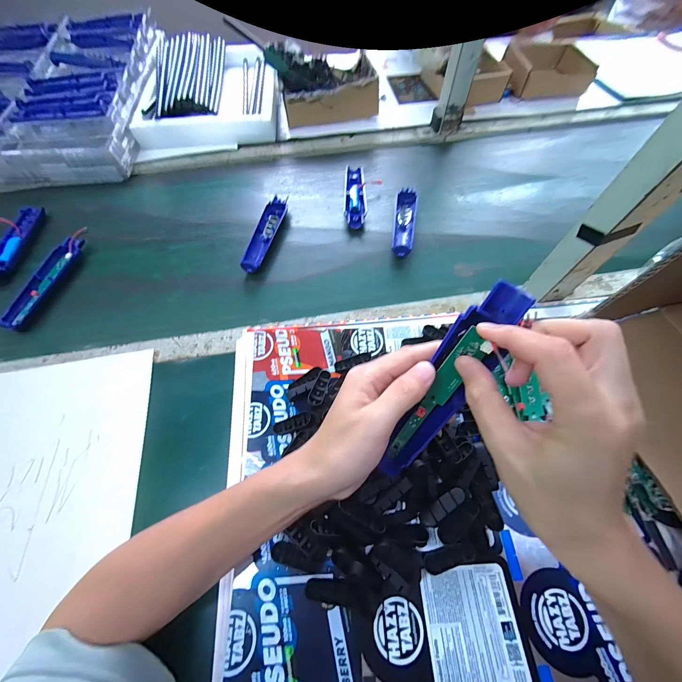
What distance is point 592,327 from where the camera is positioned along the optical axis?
0.159 metres

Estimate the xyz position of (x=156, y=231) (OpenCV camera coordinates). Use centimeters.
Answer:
(-32.9, -19.5, 52.3)

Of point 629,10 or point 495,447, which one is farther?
point 629,10

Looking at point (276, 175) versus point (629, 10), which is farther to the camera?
point (629, 10)

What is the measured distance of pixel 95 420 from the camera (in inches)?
13.99

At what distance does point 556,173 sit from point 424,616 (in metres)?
0.736

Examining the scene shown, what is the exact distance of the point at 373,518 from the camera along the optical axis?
0.278 metres

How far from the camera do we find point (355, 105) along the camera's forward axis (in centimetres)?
62.8

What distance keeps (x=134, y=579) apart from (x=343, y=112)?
803 millimetres

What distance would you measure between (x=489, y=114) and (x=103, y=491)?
3.208 feet

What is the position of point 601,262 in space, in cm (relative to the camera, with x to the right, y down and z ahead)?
(31.3, -9.5, 35.3)

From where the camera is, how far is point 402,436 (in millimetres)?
254

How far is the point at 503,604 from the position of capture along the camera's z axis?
26.5 centimetres

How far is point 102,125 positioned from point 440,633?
3.046 feet

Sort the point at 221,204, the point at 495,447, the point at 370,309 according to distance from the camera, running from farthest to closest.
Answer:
the point at 221,204 > the point at 370,309 > the point at 495,447

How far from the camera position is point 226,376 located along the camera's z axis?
38.1 centimetres

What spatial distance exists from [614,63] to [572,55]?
301 mm

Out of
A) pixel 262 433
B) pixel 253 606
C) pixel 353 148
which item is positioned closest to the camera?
pixel 253 606

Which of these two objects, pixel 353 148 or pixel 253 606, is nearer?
pixel 253 606

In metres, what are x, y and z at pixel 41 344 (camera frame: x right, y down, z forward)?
(-0.449, 0.006, 0.440)

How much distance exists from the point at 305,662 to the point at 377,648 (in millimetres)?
63

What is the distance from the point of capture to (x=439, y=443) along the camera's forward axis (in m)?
0.304

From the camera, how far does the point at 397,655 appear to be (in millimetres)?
249
